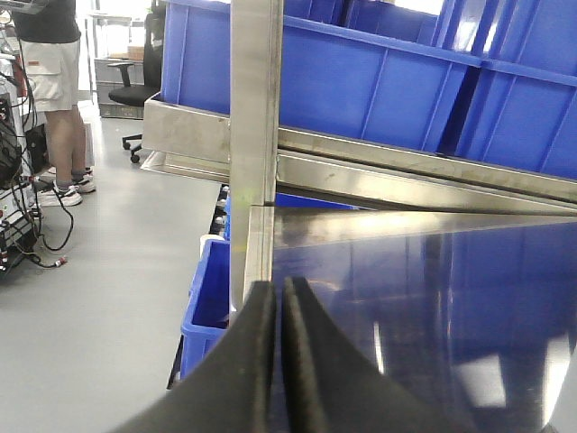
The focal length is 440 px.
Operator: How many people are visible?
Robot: There is one person visible.
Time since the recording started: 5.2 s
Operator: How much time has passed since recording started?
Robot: 5.2 seconds
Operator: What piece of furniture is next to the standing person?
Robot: Chair
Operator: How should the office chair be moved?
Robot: Roll it gently on its casters.
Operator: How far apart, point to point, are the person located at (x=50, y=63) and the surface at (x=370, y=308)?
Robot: Roughly 243 centimeters.
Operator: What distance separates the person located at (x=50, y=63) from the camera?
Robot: Roughly 232 centimeters.
